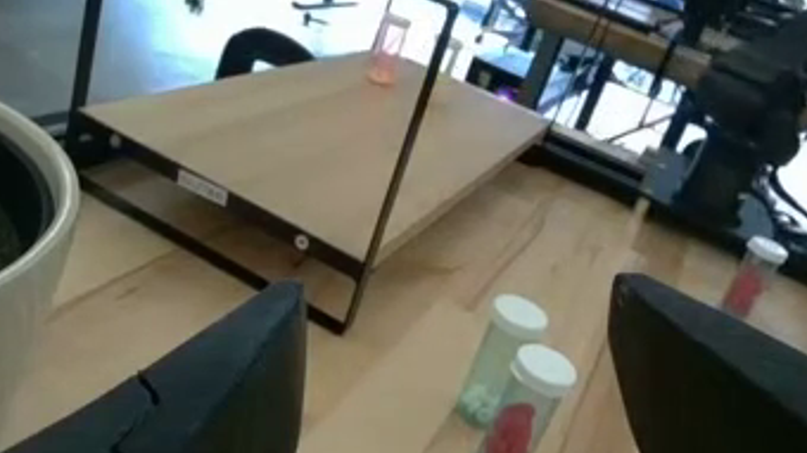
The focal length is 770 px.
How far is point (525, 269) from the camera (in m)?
0.547
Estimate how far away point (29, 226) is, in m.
0.190
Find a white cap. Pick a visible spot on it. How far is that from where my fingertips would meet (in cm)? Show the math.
Where the fingertips would meet: pixel (458, 313), depth ≈ 11.0 cm
White cap: pixel (539, 368), depth ≈ 32.2 cm
Forward = object depth - fingertip depth = 32.2 - 11.0 = 21.2 cm
Right of the fingertips ≈ 5.4 cm
Down from the fingertips ≈ 6.0 cm
Distance = √(forward² + right² + down²) = √(21.2² + 5.4² + 6.0²) = 22.7 cm
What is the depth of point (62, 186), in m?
0.184
